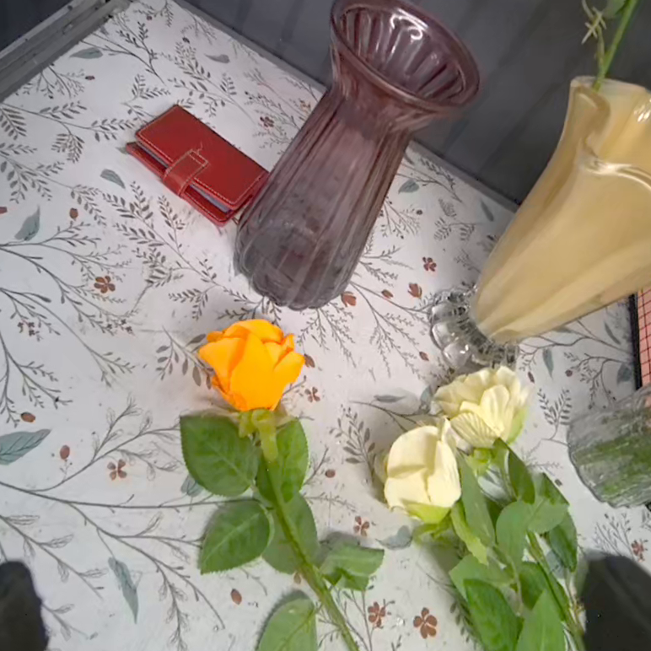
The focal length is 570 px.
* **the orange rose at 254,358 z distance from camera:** 0.370m.
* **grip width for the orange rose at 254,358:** 0.059m.
